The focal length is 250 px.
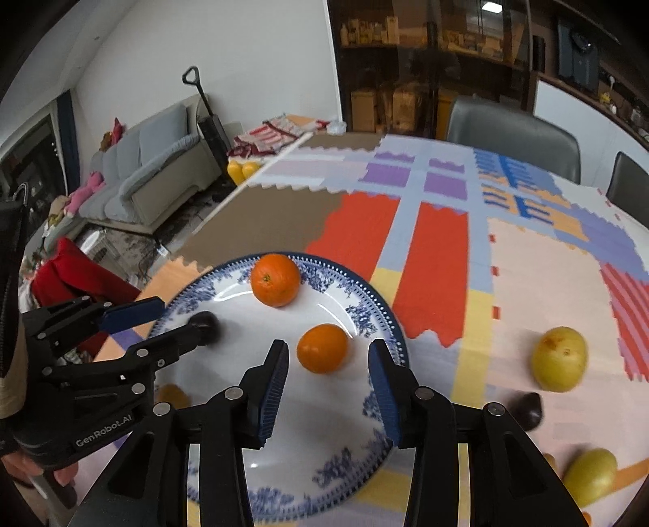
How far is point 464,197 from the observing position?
0.281 metres

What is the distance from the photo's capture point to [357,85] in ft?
2.979

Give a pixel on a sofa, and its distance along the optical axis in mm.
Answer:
(150, 178), 1218 mm

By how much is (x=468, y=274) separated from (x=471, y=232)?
2.53 inches

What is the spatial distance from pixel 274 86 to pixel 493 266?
1.648 m

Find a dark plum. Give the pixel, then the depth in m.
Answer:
(205,323), 0.172 m

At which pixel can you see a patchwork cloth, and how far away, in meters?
(437, 251), 0.226 meters

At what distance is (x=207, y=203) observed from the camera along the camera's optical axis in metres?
1.816

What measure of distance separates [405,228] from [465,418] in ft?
0.705

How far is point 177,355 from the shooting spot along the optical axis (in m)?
0.125

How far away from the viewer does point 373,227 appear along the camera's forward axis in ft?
0.843

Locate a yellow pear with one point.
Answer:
[559, 358]

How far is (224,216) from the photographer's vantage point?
0.310 meters

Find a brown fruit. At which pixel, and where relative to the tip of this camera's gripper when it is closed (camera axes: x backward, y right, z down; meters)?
(174, 395), offset (-0.009, -0.110, 0.045)

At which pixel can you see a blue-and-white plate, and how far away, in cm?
(364, 307), 18.2 cm

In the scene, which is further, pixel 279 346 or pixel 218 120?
pixel 218 120

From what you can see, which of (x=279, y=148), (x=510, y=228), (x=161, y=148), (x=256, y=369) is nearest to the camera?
(x=256, y=369)

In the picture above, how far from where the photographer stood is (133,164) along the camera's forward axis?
1.773m

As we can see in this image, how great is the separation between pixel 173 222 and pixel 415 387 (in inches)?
84.30

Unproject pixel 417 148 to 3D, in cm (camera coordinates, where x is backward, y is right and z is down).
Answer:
(-39.3, 16.3, -23.9)

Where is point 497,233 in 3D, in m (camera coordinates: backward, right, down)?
(-0.233, 0.192, -0.052)

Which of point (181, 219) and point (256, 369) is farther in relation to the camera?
point (181, 219)

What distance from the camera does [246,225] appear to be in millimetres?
289
